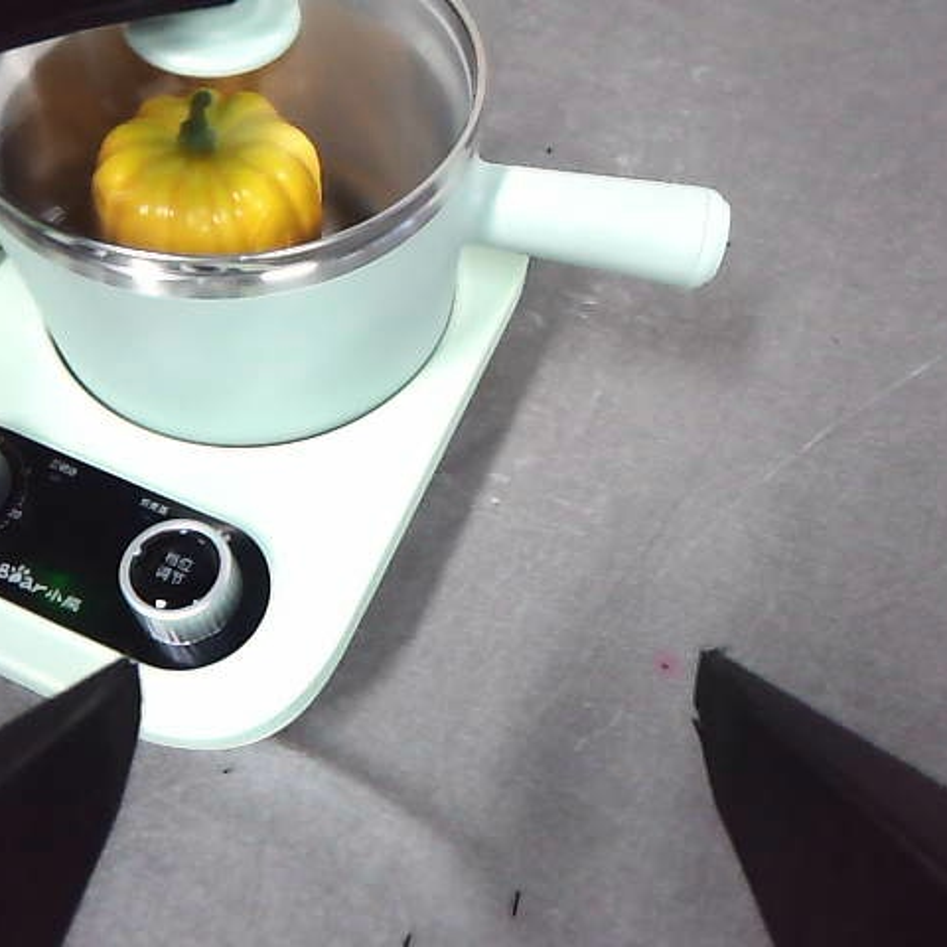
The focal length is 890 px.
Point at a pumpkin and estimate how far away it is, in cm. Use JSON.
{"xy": [206, 174], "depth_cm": 30.2}
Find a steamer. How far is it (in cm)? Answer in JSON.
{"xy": [265, 336], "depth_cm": 25.7}
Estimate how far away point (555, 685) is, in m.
0.332
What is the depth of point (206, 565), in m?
0.267
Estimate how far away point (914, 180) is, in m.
0.474
